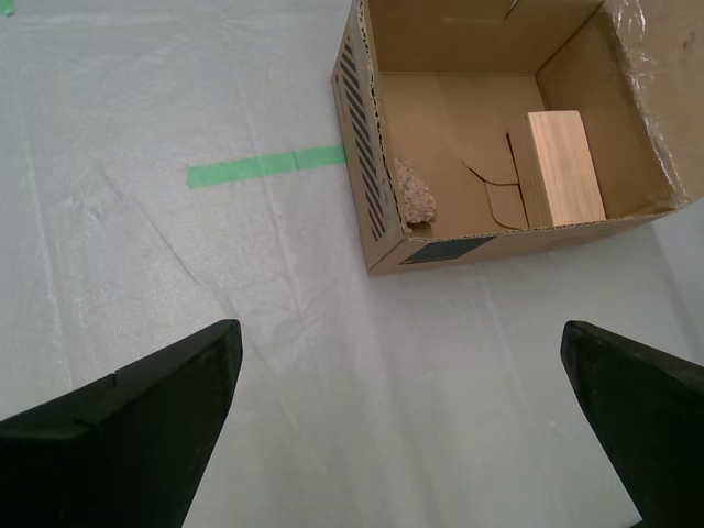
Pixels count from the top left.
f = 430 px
Q1. Tell me how far into the scene point (x=166, y=469) sits, measured from the camera. (in m) Just the number.
A1. 0.074

Q2. Is point (x=591, y=410) less than 0.21 m out from the lens?
A2. Yes.

Q3. Checking: how far is point (x=175, y=428) from my camera right now in m? Just the number.
A3. 0.076

Q4. Tell me the distance between point (x=166, y=469) and point (x=175, y=372). (in m) Just the number.
A4. 0.017

Q5. How far back from the lens is point (x=175, y=372) in m? Just the number.
A5. 0.076

Q6. Need depth of point (x=593, y=347) from the camera. (in m) Just the number.
A6. 0.093

